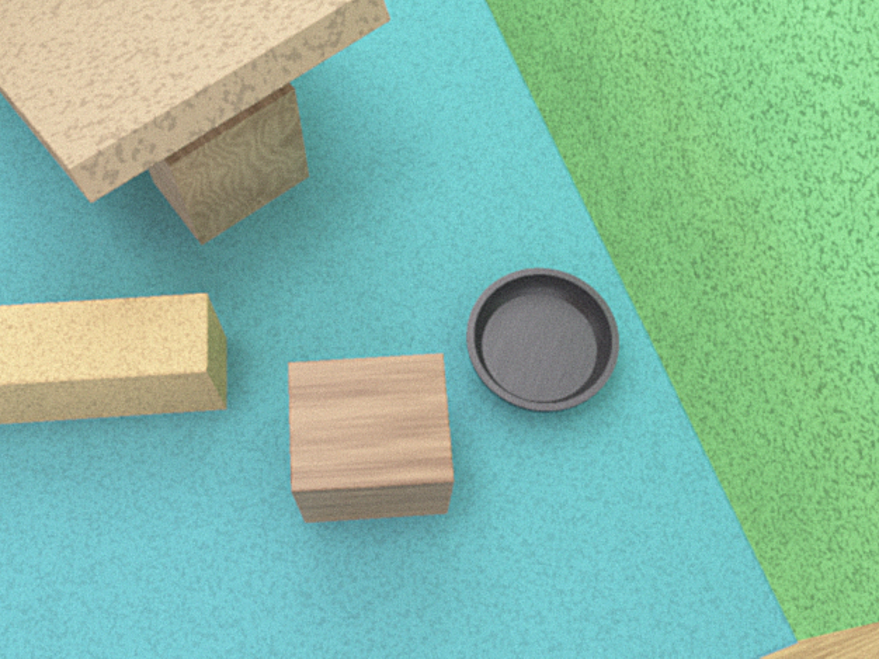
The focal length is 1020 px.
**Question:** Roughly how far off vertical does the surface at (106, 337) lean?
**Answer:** 90 deg.

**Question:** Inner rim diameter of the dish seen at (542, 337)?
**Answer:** 6.6 cm.

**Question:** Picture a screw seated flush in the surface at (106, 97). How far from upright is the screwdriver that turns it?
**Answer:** 31 deg.

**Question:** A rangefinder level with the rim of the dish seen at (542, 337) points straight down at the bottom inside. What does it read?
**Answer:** 1.3 cm.

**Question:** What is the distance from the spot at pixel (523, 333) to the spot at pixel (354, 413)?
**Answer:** 11.7 cm.

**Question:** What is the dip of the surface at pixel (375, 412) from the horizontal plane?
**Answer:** 0 deg.

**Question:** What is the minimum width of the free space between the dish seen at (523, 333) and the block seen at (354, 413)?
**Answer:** 2.0 cm.

